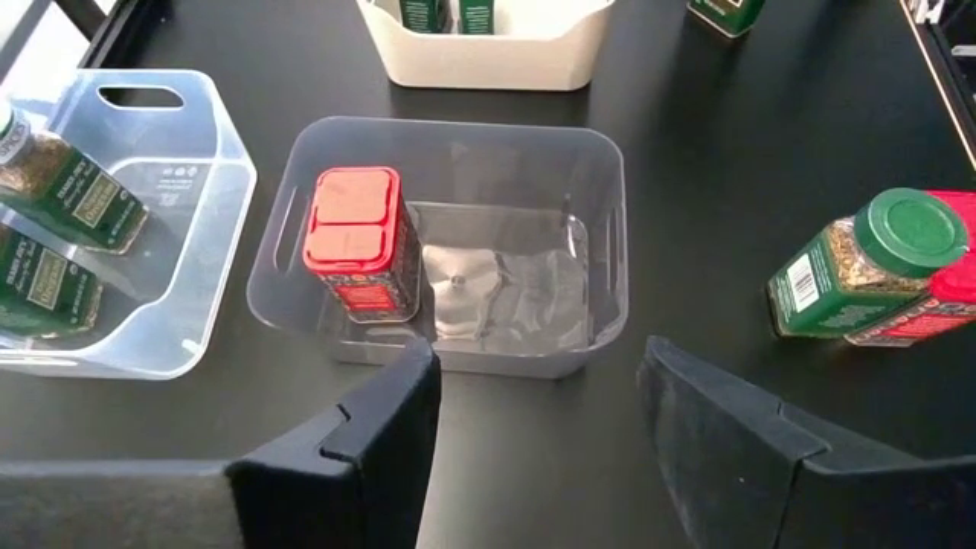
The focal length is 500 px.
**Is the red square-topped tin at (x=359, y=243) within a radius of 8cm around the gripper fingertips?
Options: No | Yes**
No

